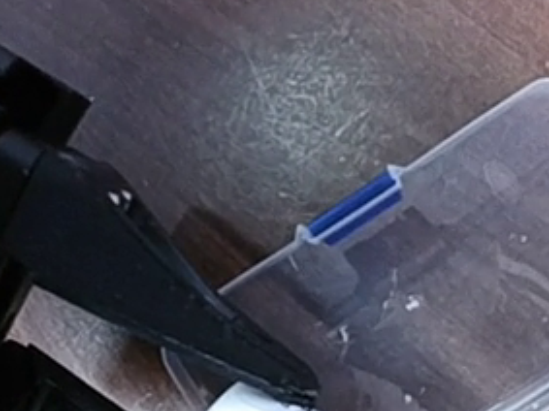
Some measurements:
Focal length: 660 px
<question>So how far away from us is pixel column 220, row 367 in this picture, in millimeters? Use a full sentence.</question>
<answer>Judging by eye, pixel column 220, row 367 is 135 mm from the camera.</answer>
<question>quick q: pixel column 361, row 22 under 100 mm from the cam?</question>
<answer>nope</answer>
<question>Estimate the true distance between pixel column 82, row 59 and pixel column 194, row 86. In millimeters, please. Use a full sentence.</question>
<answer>Pixel column 82, row 59 and pixel column 194, row 86 sit about 55 mm from each other.</answer>
